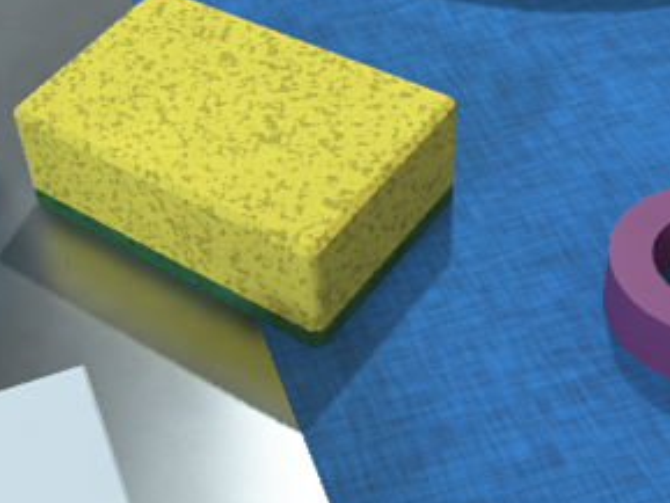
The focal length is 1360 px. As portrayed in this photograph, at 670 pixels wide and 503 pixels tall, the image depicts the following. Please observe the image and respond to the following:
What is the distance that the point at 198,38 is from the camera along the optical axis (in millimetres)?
403

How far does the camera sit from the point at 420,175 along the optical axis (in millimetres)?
380

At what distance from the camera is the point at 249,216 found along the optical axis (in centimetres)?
35.2

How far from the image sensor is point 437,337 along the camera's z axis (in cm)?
37.4

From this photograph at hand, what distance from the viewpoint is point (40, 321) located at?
0.383m

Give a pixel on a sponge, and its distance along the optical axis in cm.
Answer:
(242,161), 36.6 cm

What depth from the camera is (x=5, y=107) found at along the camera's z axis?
447 mm

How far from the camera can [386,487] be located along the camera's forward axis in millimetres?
344
